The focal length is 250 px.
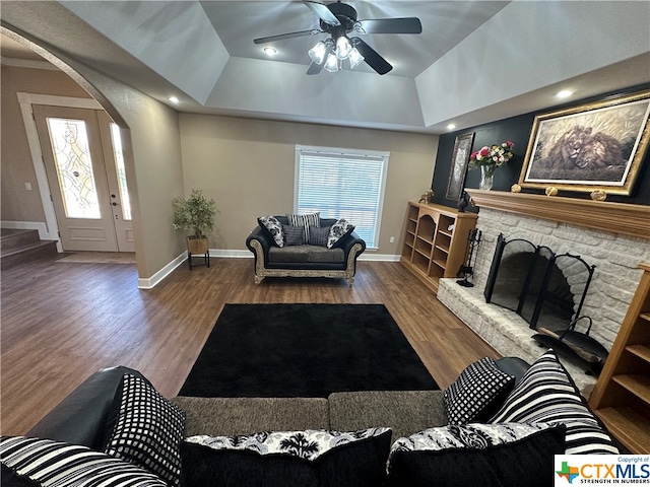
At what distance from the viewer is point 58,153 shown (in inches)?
162

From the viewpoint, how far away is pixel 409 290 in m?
3.82

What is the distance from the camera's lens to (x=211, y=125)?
4258 mm

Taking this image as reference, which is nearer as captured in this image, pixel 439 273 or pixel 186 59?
pixel 186 59

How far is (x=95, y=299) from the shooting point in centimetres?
299

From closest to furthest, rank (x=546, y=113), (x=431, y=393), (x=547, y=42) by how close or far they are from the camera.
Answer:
(x=431, y=393)
(x=547, y=42)
(x=546, y=113)

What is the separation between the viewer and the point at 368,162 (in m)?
4.72

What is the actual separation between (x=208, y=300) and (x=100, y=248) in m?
2.94

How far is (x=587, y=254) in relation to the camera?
2.12 meters

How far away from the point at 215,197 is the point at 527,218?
453 cm

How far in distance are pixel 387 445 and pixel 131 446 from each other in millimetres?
777

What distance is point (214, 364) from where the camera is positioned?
7.00 feet

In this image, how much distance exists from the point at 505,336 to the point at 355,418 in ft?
6.46

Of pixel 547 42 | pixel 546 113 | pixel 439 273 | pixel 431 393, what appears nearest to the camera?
pixel 431 393

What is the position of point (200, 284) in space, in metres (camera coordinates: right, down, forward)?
(-1.76, 0.58, 3.61)

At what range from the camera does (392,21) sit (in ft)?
5.89

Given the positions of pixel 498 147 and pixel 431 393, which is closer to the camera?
pixel 431 393

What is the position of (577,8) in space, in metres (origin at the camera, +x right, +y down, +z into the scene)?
(1.65, -1.53, 1.66)

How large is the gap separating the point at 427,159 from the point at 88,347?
17.6 feet

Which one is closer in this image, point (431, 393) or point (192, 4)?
point (431, 393)

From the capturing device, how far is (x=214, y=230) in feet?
15.5

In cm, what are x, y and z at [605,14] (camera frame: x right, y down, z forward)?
(173, -141, 157)

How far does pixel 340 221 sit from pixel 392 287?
1294mm
